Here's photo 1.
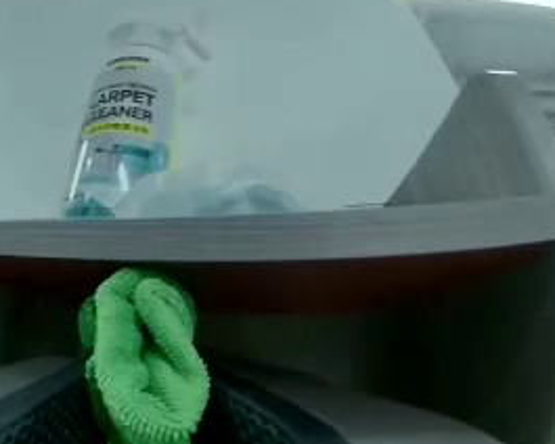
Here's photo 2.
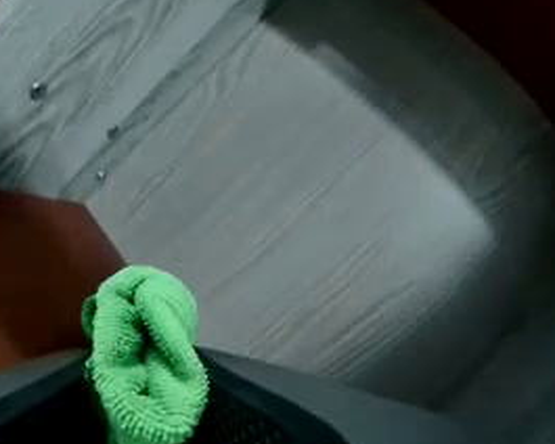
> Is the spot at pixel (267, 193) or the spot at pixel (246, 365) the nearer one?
spot at pixel (246, 365)
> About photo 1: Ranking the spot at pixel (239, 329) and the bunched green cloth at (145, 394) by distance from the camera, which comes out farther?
spot at pixel (239, 329)
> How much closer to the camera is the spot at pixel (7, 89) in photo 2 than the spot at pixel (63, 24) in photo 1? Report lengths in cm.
23.9
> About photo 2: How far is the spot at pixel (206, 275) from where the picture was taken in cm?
19.5
